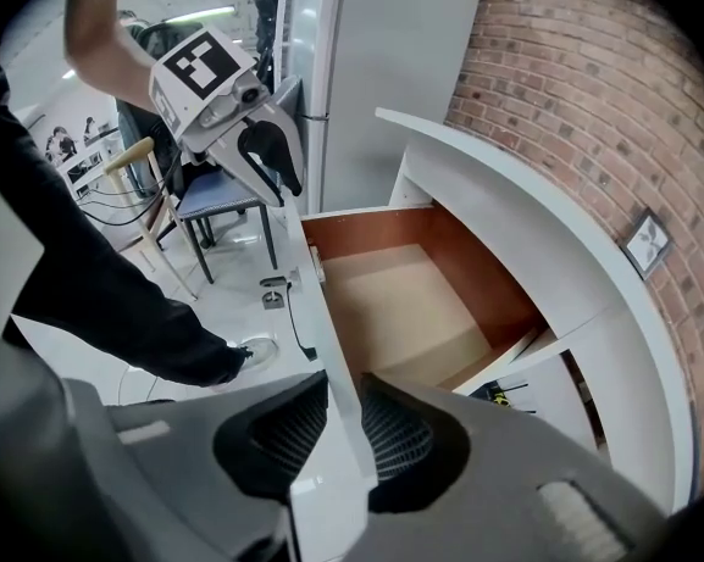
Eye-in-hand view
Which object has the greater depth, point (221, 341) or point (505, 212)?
point (221, 341)
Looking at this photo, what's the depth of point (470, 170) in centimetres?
17.0 centimeters
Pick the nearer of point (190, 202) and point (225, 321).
point (190, 202)
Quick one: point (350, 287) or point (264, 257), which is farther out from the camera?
point (264, 257)
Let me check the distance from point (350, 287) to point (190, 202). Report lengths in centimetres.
69.4 centimeters
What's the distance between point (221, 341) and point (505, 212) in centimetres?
71.8 centimeters
